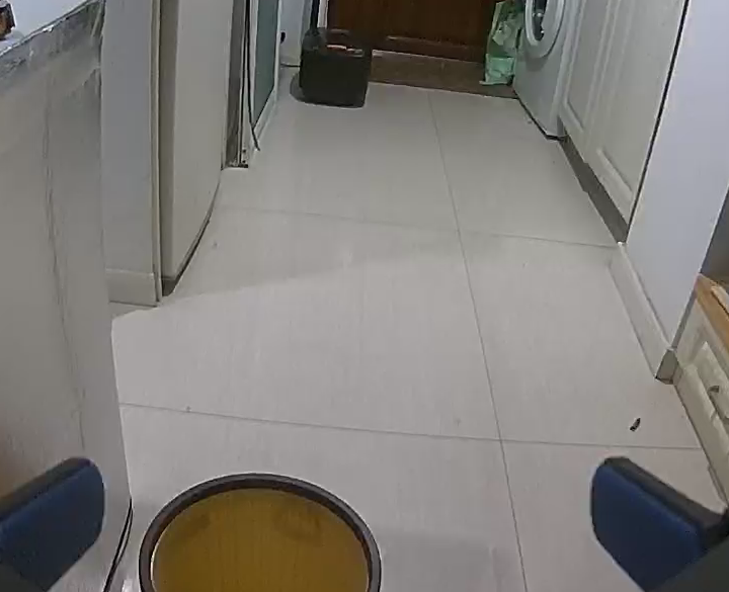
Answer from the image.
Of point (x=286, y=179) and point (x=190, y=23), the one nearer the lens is point (x=190, y=23).
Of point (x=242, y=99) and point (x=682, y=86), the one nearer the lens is point (x=682, y=86).
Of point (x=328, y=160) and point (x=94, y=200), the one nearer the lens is point (x=94, y=200).
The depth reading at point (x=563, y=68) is 2.5 m.
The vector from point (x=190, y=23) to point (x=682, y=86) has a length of 1.0 m.
